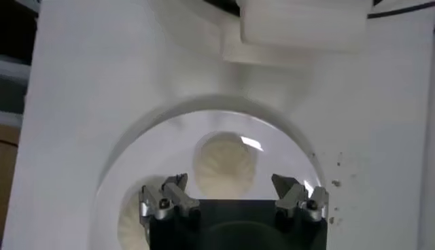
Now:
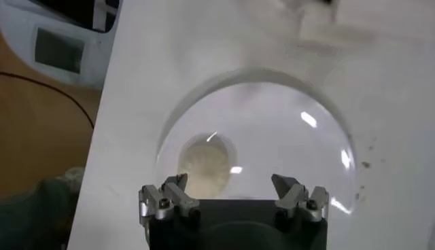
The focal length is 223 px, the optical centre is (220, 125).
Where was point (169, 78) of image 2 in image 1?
[100, 118]
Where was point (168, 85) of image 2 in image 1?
[100, 126]
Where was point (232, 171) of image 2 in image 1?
hidden
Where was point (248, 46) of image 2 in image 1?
[187, 71]
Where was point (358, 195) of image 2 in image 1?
[333, 219]
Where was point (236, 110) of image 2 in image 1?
[181, 145]
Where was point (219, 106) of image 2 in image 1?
[160, 144]
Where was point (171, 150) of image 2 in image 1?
[108, 203]
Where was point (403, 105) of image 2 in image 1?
[363, 114]
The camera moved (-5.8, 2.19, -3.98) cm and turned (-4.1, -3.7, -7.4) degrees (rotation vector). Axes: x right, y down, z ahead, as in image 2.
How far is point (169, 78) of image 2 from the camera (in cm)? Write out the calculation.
Same point in image 1: (100, 118)
Lens distortion: small
Corrected for the turn = (100, 118) rotated by (4.1, 3.7, 7.4) degrees = (120, 88)
Shift in x = 120 − 169 = -49 px
Pixels from centre = 120 − 220 = -100 px
Depth = (focal length × move right − pixels from centre × move ahead) ÷ shift = (223 × (-5.8) − (-100) × (-3.98)) ÷ (-49) = (-1293.4 − 398) ÷ (-49) = -1691.4 ÷ (-49) = 34.5 cm
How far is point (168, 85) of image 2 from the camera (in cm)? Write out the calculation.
Same point in image 1: (100, 126)
Lens distortion: small
Corrected for the turn = (100, 126) rotated by (4.1, 3.7, 7.4) degrees = (119, 96)
Shift in x = 119 − 168 = -49 px
Pixels from centre = 119 − 220 = -101 px
Depth = (focal length × move right − pixels from centre × move ahead) ÷ shift = (223 × (-5.8) − (-101) × (-3.98)) ÷ (-49) = (-1293.4 − 401.98) ÷ (-49) = -1695.38 ÷ (-49) = 34.6 cm
